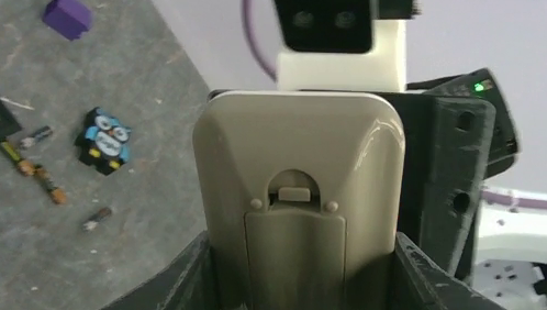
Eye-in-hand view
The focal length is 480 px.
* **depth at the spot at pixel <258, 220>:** 11.1 cm
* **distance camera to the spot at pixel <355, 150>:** 10.6 cm
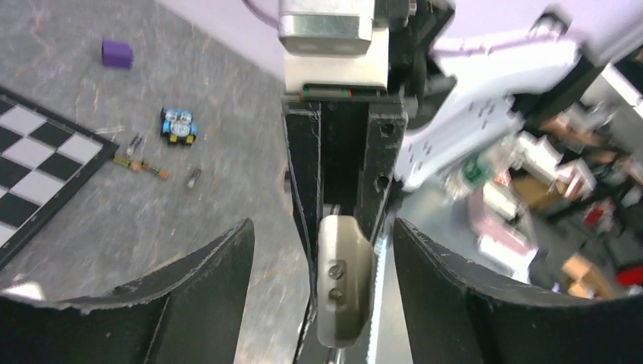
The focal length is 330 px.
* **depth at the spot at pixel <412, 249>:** 11.3 cm
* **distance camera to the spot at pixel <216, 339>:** 9.6 cm
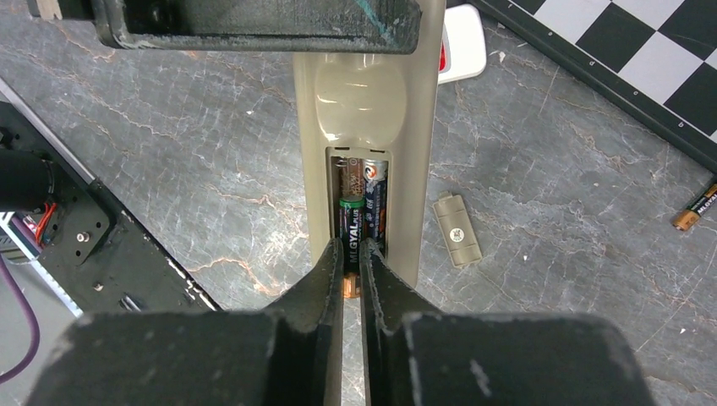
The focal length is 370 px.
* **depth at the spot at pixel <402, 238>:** 14.2 cm
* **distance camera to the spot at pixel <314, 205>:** 14.6 cm
